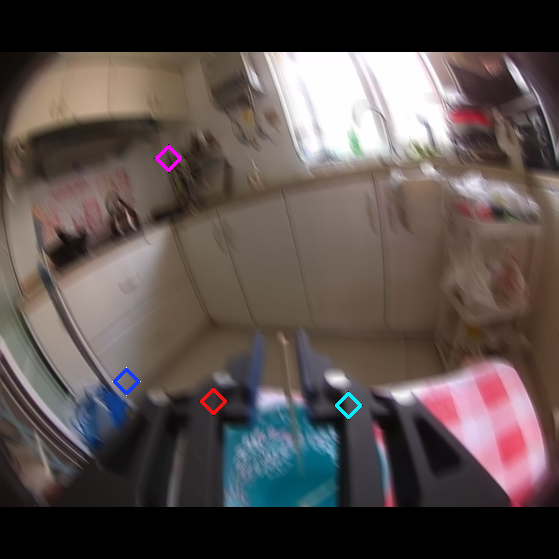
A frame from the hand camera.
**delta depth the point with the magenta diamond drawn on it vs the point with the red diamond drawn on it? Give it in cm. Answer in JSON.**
{"value_cm": 131.7}

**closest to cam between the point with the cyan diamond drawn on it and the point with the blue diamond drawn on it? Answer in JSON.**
{"value": "point with the cyan diamond drawn on it"}

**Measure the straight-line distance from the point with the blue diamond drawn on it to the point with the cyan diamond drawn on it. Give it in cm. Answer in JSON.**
{"value_cm": 124.0}

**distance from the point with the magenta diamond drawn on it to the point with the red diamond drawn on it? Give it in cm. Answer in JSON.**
{"value_cm": 194.0}

